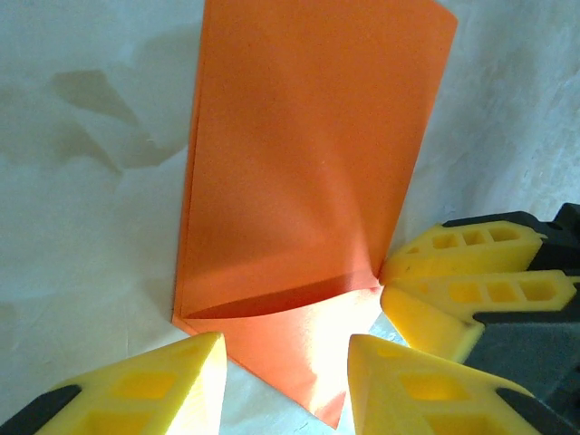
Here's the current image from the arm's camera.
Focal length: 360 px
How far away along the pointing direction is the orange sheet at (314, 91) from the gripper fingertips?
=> 38 millimeters
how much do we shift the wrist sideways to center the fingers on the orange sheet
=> right: 8 millimeters
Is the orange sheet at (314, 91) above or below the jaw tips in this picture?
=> above
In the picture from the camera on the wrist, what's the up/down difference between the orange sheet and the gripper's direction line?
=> up: 61 millimeters
